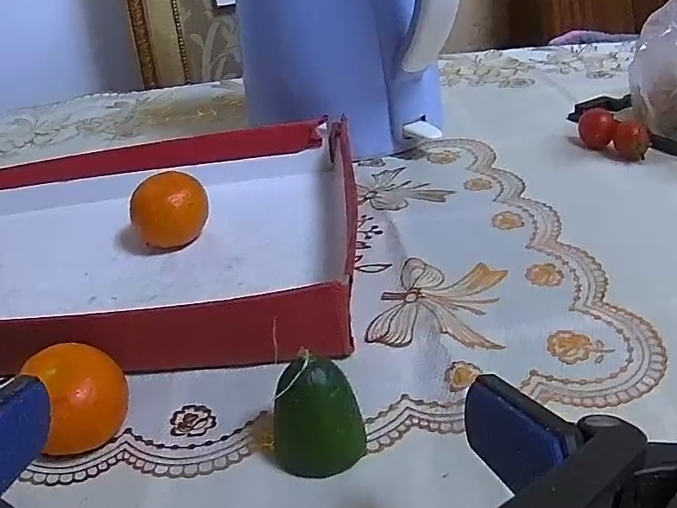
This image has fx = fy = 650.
Which way, right or left in the image, would the orange seen at (85,385) be shoved if the green fruit seen at (320,436) were pushed straight into it?
Answer:
left
If this photo were flipped left to right, would the green fruit seen at (320,436) appear to the right or left of the orange seen at (85,385)?
Answer:
left
